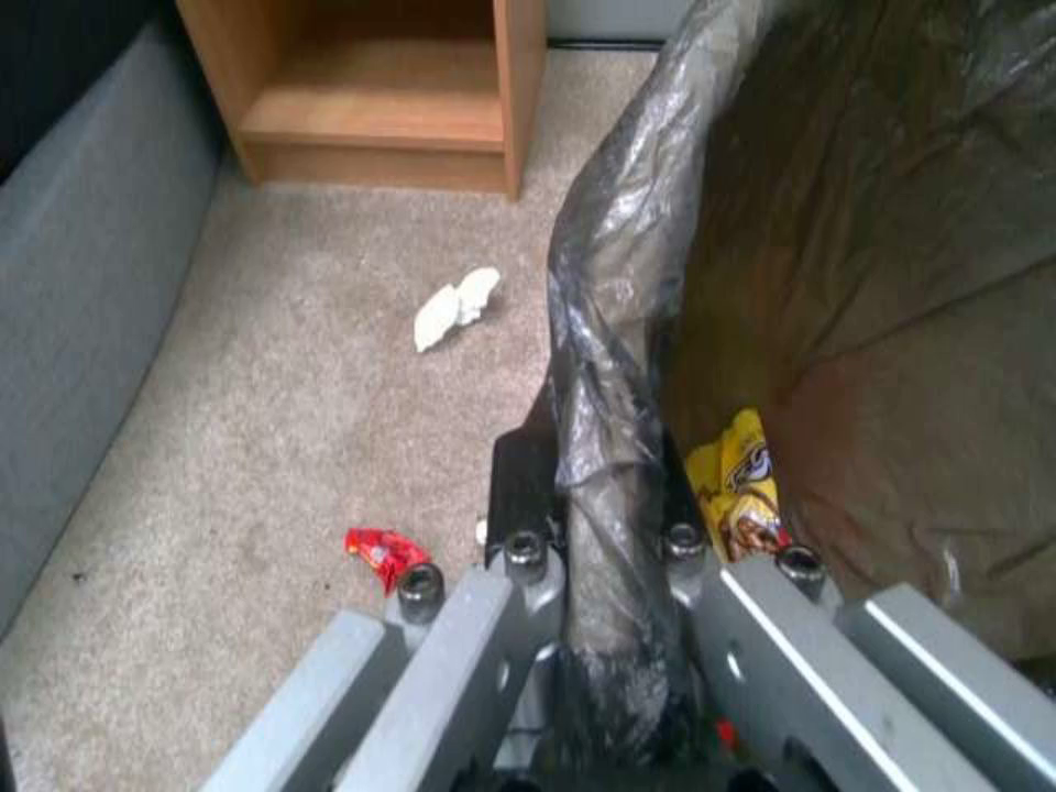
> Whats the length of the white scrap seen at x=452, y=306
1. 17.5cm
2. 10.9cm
2
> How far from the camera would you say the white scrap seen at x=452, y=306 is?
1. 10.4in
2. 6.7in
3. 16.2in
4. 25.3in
4
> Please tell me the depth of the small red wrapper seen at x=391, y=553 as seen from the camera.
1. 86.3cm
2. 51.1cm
2
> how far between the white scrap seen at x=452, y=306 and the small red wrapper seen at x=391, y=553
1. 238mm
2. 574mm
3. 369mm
1
